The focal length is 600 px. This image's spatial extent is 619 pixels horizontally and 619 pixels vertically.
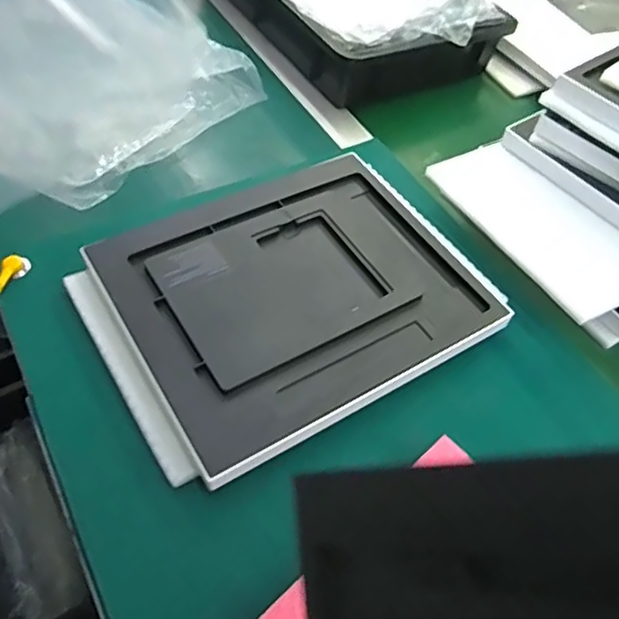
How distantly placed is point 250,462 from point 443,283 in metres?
0.247

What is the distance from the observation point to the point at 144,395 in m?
0.477

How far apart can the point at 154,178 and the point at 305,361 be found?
289mm

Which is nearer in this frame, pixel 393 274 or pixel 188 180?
pixel 393 274

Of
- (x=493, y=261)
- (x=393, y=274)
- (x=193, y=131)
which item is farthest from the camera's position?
(x=193, y=131)

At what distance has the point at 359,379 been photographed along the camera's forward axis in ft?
1.595

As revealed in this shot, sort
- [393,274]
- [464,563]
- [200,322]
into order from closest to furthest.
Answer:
[464,563], [200,322], [393,274]

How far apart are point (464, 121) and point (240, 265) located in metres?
0.422

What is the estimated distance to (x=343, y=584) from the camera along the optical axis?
23.4 cm

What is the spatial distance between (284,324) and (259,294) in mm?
38

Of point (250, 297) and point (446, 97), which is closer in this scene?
point (250, 297)

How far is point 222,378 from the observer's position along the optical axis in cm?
46.8

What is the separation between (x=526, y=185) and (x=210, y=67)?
40.4 cm

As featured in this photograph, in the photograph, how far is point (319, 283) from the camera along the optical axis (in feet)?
1.766

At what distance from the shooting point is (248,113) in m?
0.722

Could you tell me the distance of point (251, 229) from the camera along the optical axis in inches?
22.28

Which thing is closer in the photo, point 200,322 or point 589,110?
point 200,322

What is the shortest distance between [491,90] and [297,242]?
0.450 metres

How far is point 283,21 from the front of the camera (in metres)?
0.825

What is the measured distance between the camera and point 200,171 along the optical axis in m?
0.666

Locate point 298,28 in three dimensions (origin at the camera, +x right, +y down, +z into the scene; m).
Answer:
(-0.015, -0.379, 0.812)

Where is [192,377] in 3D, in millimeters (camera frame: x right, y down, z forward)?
(-92, 53, 470)

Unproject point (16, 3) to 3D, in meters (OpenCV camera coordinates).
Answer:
(-0.377, -0.393, 0.775)
